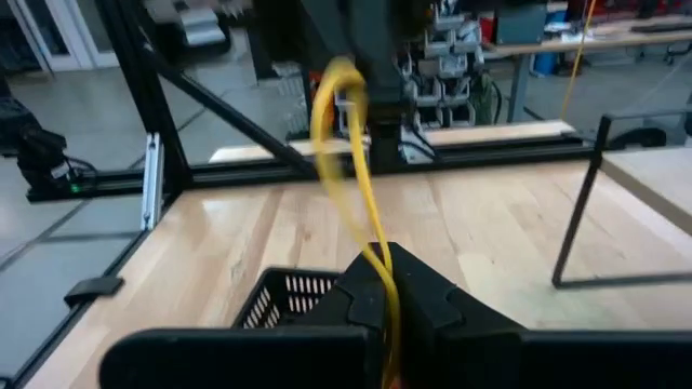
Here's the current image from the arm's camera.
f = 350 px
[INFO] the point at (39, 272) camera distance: 174.4 cm
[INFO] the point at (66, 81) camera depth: 498.3 cm
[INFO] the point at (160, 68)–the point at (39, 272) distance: 186.8 cm
